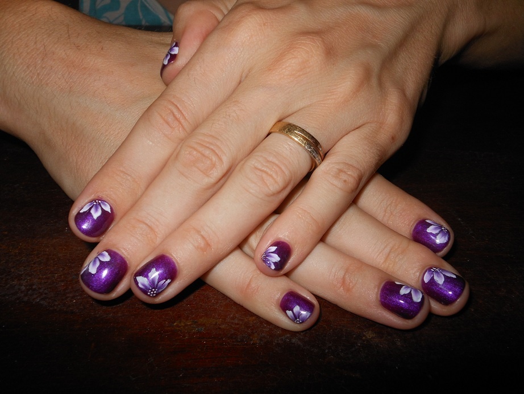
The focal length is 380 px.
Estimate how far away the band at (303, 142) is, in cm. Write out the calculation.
Endpoints: (274, 123), (323, 159)
Real size ≈ 2.0 cm
Size in pixels = √((323 − 274)² + (159 − 123)²) = 61 px
Depth = focal length × real size / size in pixels = 380 × 2.0 / 61 = 12.5 cm
